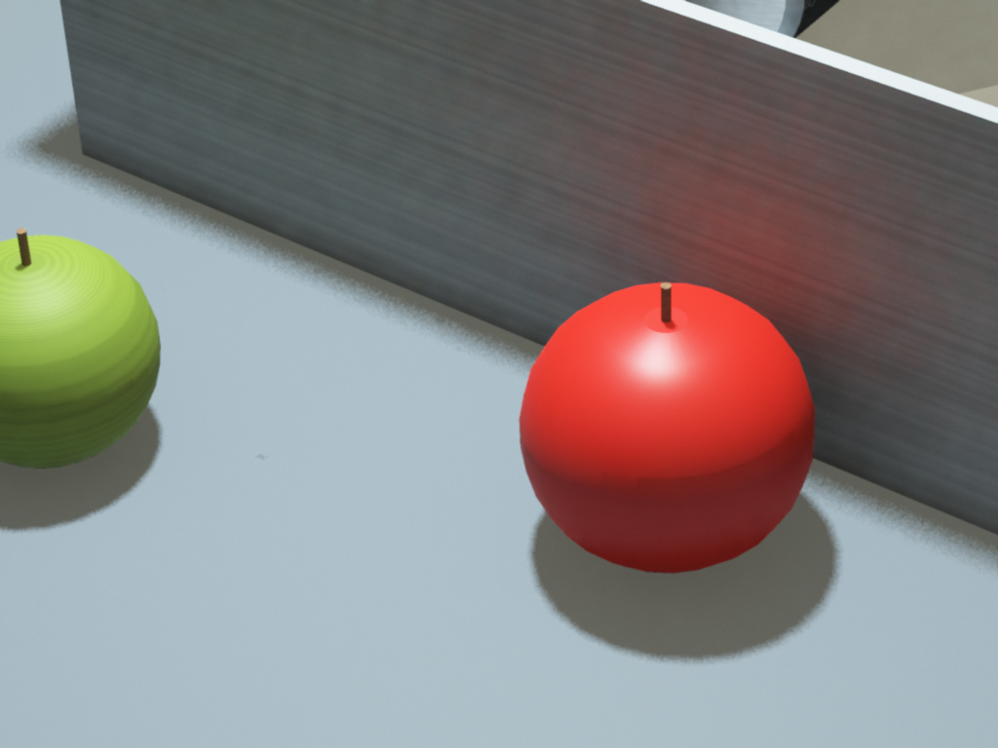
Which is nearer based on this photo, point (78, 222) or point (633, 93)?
point (633, 93)

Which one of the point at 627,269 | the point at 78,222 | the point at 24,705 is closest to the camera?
the point at 24,705

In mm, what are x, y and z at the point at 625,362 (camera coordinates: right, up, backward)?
(30, 3, -733)

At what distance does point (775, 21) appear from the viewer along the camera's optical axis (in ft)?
3.009

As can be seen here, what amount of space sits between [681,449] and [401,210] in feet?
0.506

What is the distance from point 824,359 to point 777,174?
53 millimetres

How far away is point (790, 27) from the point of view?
918mm

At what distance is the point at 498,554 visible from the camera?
77.8 centimetres

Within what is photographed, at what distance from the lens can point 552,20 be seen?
77.5 centimetres

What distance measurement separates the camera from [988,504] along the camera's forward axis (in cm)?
77.3

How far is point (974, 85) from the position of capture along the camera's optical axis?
93.0 centimetres

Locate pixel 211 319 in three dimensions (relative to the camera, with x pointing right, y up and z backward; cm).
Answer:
(-7.9, 1.5, -85.9)

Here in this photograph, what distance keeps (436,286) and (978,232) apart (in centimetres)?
18.4

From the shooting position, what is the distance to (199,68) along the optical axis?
0.870 m

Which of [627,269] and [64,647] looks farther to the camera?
[627,269]

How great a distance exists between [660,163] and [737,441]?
0.281ft

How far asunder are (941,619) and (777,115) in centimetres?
12.8

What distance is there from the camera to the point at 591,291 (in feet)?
2.691

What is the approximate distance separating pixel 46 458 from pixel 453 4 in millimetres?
155

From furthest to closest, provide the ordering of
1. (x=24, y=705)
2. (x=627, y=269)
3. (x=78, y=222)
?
(x=78, y=222) → (x=627, y=269) → (x=24, y=705)

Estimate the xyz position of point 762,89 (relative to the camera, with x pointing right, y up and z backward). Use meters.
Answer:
(0.063, 0.068, -0.744)

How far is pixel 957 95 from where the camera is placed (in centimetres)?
71.5
